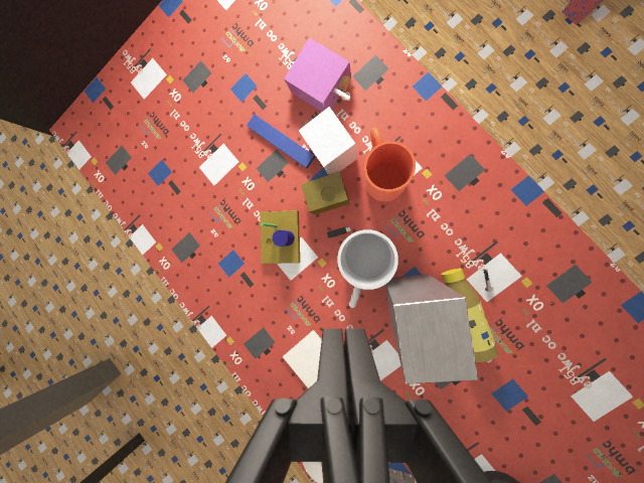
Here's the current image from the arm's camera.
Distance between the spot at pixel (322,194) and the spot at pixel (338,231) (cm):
7.2
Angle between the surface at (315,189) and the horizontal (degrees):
1
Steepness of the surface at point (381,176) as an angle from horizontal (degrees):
0
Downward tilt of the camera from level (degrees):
80
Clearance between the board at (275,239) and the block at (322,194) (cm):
2.6
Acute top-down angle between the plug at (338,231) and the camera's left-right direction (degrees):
16
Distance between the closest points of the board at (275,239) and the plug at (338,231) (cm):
5.0
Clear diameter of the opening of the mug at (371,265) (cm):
7.5
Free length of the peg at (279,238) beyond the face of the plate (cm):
3.9
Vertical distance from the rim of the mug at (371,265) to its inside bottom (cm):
7.4
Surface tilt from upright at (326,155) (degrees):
89
